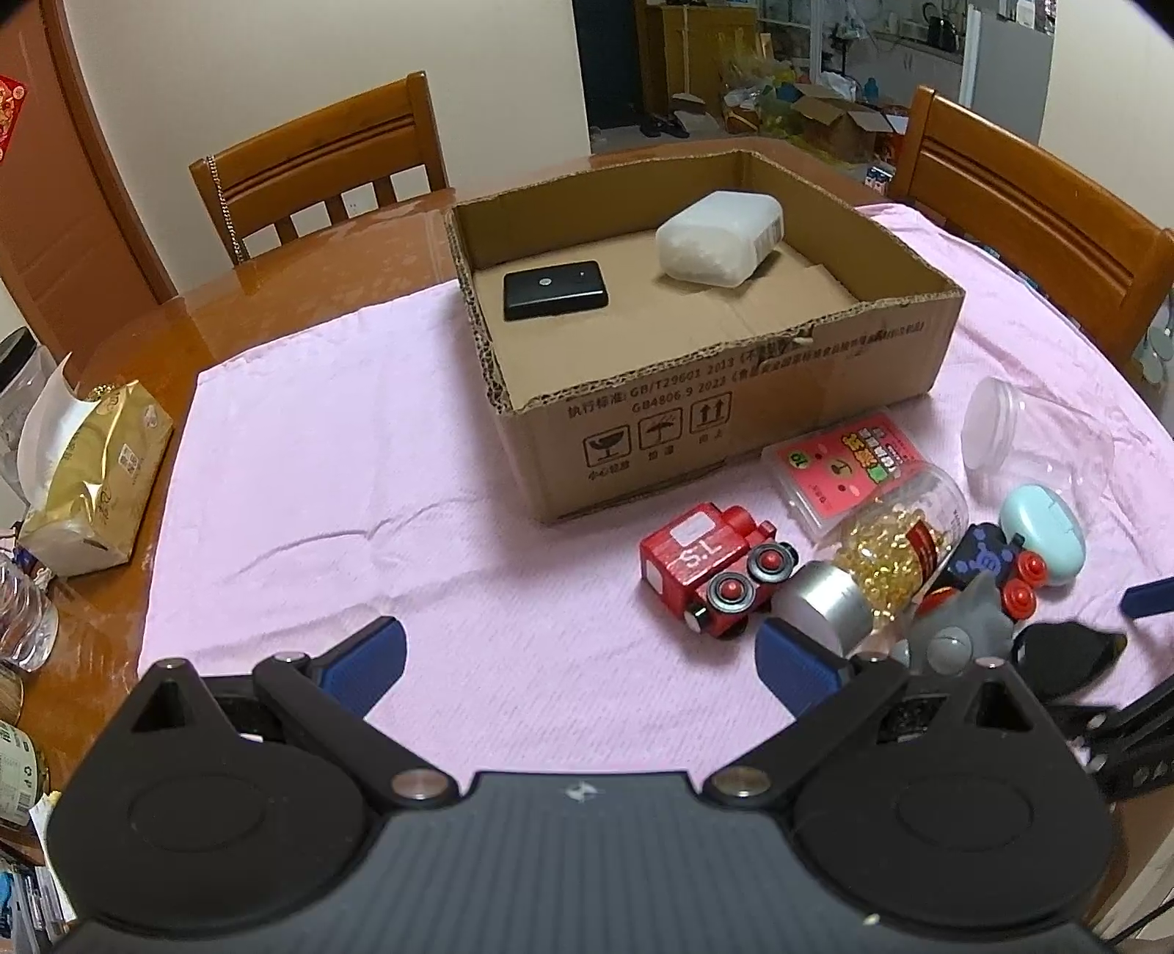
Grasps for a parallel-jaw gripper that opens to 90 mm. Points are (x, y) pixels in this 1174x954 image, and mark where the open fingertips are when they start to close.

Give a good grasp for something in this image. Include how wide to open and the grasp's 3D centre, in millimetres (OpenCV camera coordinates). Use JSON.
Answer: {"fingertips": [[958, 426], [1018, 443]], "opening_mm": 42, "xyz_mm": [224, -32, 237]}

